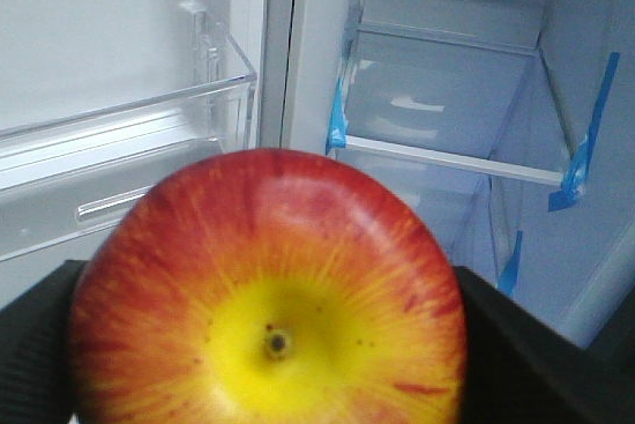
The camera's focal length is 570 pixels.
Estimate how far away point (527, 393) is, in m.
0.071
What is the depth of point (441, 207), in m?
1.285
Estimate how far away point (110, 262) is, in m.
0.096
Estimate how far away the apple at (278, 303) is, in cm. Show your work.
True size ~ 6.5 cm
Edges: (74, 303), (461, 303)
Size in the image = 461 - 74 = 387 px
Depth = focal length * true size / size in the image = 570 * 6.5 / 387 = 9.6 cm
